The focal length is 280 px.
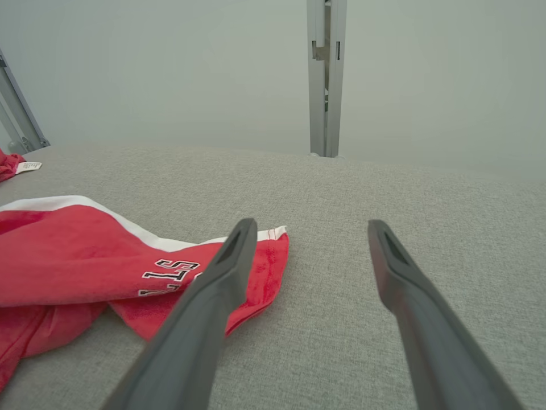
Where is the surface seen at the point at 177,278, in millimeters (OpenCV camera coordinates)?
(-61, 48, 190)

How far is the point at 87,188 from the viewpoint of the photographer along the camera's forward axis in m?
0.38

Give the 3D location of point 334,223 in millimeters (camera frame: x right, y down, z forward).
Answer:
(62, 18, 276)

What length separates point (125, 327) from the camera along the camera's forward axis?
211mm

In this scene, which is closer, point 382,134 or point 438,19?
point 438,19

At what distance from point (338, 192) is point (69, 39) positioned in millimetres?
924

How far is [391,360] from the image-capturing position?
168 millimetres

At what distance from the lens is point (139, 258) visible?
201mm

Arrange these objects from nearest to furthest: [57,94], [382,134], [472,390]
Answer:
[472,390], [382,134], [57,94]

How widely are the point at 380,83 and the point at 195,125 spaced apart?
1.663 feet

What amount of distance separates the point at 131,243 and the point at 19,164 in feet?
1.28

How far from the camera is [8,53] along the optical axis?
0.91 meters

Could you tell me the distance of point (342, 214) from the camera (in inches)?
11.29

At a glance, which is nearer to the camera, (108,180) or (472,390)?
(472,390)

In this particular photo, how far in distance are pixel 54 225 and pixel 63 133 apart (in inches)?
39.76

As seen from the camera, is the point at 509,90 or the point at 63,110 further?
the point at 63,110

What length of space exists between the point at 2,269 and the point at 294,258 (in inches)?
7.61

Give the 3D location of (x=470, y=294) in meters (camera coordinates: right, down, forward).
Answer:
(0.149, 0.068, 0.198)

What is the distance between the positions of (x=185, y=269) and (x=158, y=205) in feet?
0.52

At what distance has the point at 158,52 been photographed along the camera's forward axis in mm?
741

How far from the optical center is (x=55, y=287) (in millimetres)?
179

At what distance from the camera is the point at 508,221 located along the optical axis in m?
0.26

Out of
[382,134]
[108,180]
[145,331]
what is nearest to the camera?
[145,331]
